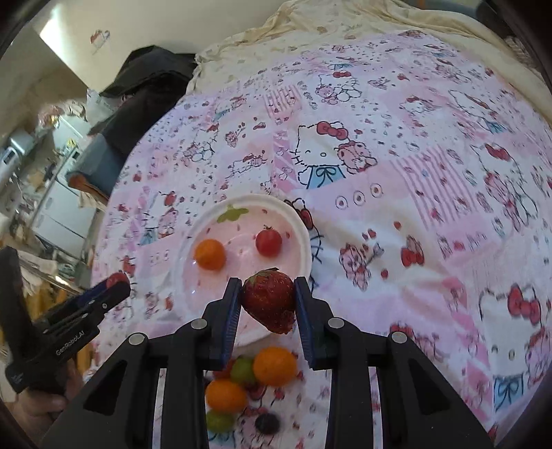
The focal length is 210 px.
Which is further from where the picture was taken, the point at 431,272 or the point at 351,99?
the point at 351,99

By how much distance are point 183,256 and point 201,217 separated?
65 mm

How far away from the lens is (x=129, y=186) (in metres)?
0.44

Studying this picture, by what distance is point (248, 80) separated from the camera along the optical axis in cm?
58.5

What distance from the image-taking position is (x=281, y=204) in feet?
0.87

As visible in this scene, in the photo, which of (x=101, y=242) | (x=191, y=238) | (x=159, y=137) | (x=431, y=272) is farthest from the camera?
(x=159, y=137)

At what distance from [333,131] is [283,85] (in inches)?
9.65

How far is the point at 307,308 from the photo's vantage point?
86mm

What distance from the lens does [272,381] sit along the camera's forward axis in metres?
0.17

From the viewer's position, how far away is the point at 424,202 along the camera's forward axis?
7.10 inches

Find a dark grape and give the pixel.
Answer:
[266, 423]

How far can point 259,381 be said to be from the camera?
0.568 ft

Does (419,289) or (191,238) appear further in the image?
(191,238)

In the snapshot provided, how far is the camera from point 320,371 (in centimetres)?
16.9

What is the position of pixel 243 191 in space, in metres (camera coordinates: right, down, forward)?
(-0.035, -0.056, 0.311)

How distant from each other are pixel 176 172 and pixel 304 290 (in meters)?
0.42

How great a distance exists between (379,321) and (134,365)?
0.625 feet

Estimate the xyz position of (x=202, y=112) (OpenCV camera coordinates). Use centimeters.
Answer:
(-20.0, -36.2, 56.7)

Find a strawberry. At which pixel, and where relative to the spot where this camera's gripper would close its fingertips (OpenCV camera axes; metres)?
(271, 299), offset (0.001, 0.000, -0.022)
